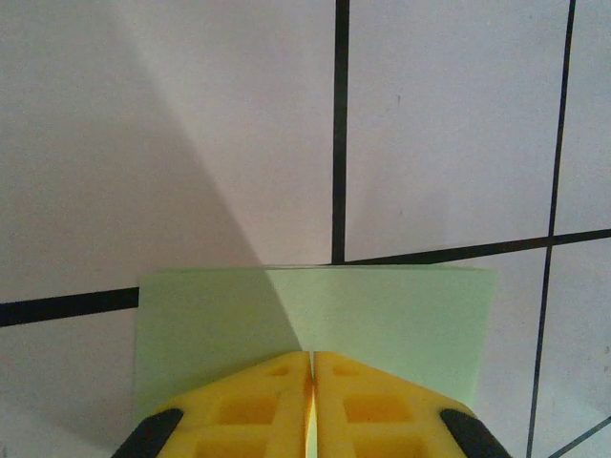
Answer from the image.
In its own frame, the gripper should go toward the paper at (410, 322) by 2.9 cm right and 0.0 cm up.
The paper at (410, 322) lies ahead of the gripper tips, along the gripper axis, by 1.7 cm.
